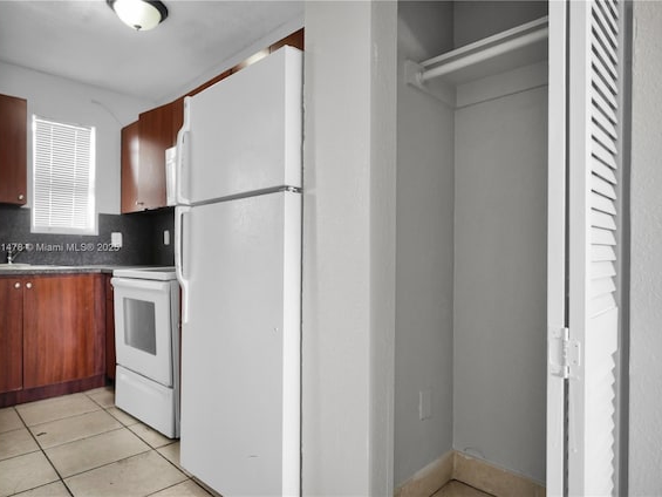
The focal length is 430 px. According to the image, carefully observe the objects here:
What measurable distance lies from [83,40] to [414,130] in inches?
102

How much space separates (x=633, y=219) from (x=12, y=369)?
3.60m

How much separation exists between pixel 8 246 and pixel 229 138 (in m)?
2.70

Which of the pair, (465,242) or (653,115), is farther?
(465,242)

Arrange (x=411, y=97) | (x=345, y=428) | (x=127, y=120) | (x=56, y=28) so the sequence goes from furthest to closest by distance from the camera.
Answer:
(x=127, y=120)
(x=56, y=28)
(x=411, y=97)
(x=345, y=428)

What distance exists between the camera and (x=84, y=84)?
379cm

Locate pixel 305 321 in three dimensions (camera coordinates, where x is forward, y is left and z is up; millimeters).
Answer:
(1577, 93, -268)

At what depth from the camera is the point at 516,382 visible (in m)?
1.83

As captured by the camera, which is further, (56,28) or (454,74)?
(56,28)

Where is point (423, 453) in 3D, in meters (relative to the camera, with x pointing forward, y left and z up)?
(1.87, -0.41, -0.89)

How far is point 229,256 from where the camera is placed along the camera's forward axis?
177cm

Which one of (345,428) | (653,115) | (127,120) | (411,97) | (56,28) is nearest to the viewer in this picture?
(653,115)

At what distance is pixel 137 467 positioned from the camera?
2.15 meters

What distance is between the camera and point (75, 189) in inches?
149

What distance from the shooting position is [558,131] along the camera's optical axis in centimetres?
92

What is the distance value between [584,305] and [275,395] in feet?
3.48

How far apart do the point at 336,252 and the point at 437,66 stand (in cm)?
95

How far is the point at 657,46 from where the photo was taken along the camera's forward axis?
111 cm

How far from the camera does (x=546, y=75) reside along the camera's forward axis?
1693 mm

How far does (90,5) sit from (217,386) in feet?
7.80

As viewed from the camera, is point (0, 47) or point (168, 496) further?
point (0, 47)

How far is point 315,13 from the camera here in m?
1.57

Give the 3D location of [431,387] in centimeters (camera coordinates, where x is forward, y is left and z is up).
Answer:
(191, -45, -62)
